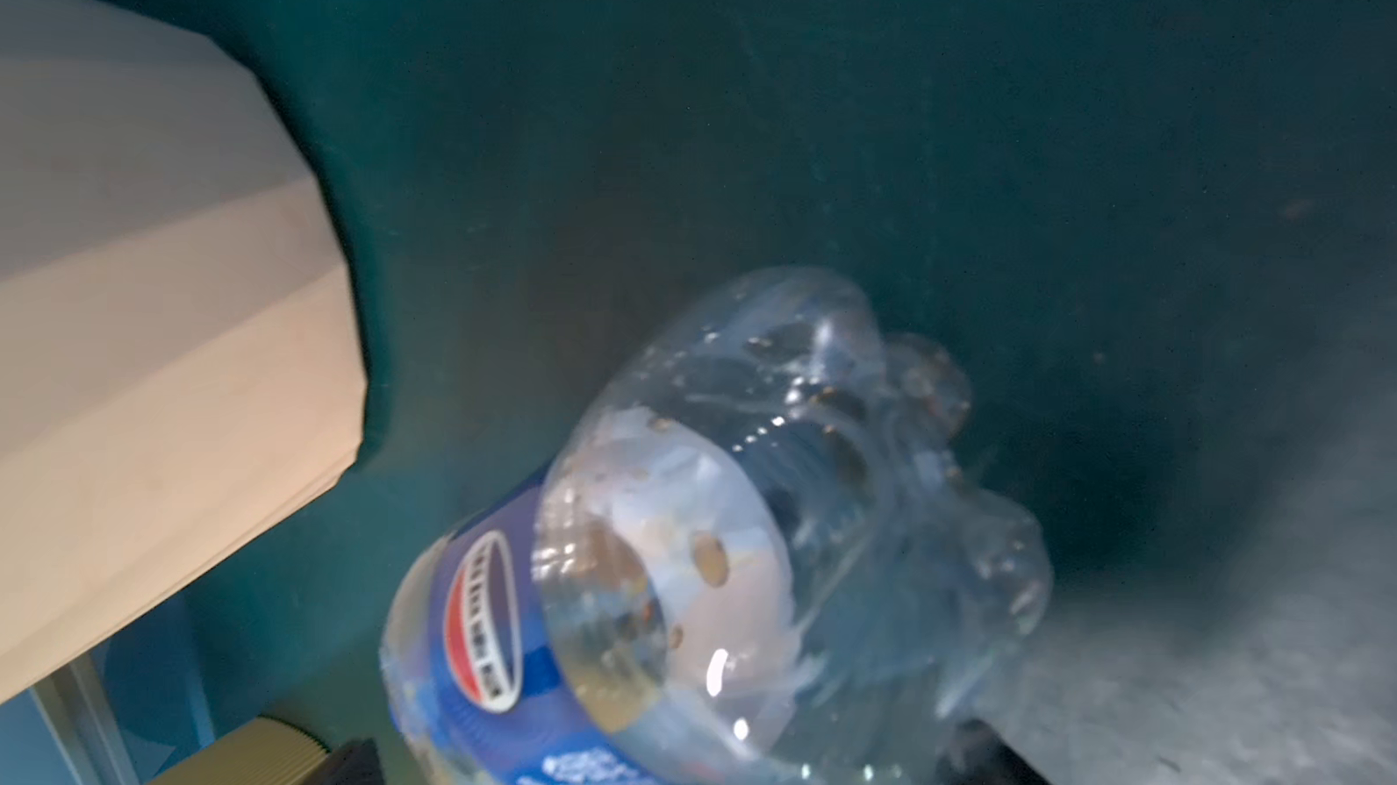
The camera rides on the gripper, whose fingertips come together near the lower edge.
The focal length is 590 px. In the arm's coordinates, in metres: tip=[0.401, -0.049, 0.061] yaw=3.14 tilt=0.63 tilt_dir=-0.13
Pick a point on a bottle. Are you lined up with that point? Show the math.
Bottle: at (608, 653)
Going straight down, the gripper lands at: (639, 764)
Gap right in the image ~ 0.004 m
Gap up in the image ~ 0.032 m
Image right, in the arm's axes = (cos(yaw), sin(yaw)) = (cos(3.14), sin(3.14)) = (-1.000, 0.002)
Image up, in the arm's axes = (-sin(yaw), cos(yaw)) = (-0.002, -1.000)
Move = gap right * image right + gap up * image up = 0.004 * (-1.000, 0.002) + 0.032 * (-0.002, -1.000) = (-0.004, -0.032) m
Goal = tip + move = (0.401, -0.049) + (-0.004, -0.032) = (0.397, -0.081) m
Distance to move = sqrt((-0.004)**2 + (-0.032)**2) = 0.032 m
Lined up (within 0.02 m)? 0.032 >= 0.02, so no
